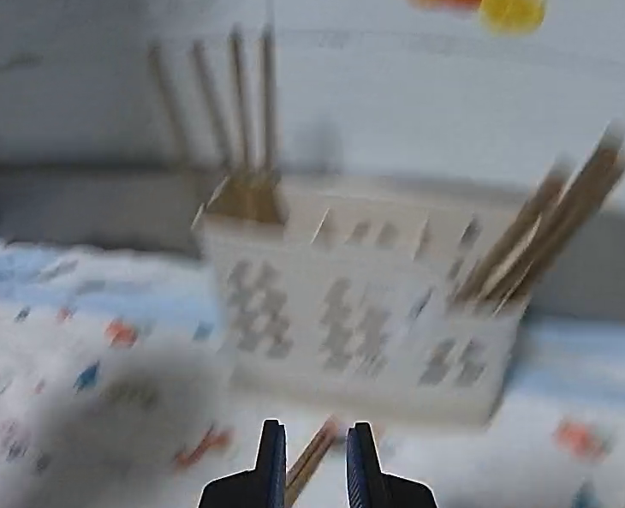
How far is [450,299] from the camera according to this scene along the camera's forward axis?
0.280m

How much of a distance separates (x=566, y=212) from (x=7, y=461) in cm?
38.8

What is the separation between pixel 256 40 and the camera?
1.269 feet

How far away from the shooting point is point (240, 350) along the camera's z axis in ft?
1.176

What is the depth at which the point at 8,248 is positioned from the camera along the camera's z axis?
530mm

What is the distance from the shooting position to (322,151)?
0.425 meters

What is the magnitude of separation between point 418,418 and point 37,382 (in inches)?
12.04

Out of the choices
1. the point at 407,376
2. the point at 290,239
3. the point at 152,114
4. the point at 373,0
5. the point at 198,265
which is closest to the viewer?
the point at 290,239

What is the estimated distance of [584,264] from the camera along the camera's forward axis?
379 mm

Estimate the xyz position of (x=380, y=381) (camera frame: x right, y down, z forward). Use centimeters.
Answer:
(4.4, 8.1, 32.9)

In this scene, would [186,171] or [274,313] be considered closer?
[274,313]

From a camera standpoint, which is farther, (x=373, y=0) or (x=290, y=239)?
(x=373, y=0)

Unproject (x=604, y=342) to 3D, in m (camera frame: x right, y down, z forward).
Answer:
(0.248, 0.070, 0.394)

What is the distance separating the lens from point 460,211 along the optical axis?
31.7 cm

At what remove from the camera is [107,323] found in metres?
0.449

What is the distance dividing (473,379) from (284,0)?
29.9 centimetres

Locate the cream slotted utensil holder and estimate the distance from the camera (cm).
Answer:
(354,307), 29.8 cm

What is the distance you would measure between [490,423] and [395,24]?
0.293 metres
